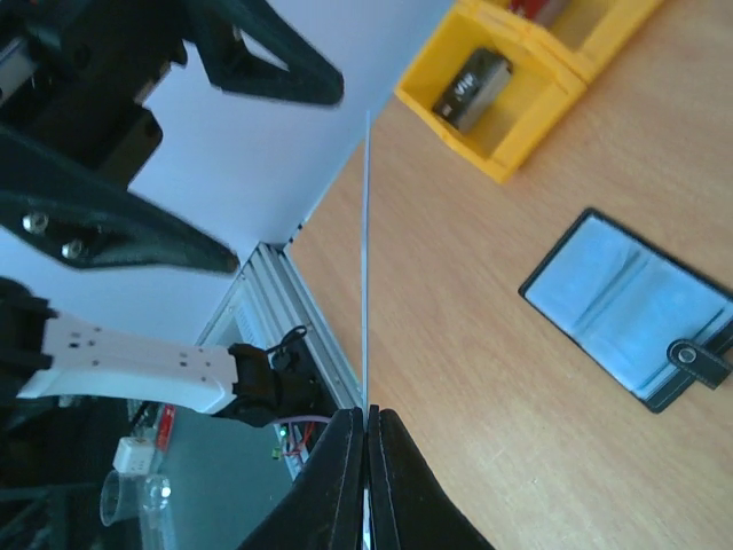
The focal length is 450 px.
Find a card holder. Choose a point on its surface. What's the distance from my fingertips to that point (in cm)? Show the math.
Where the fingertips would meet: pixel (366, 431), depth ~ 9.5 cm
Card holder: pixel (624, 300), depth ~ 37.4 cm
Ahead = object depth - fingertip depth = 37.4 - 9.5 = 27.9 cm
Right of the fingertips ~ 21.8 cm
Down from the fingertips ~ -0.9 cm
Distance = sqrt(ahead**2 + right**2 + down**2) = sqrt(27.9**2 + 21.8**2 + (-0.9)**2) = 35.4 cm
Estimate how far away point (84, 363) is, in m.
0.382
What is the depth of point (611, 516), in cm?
35.0
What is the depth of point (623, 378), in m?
0.356
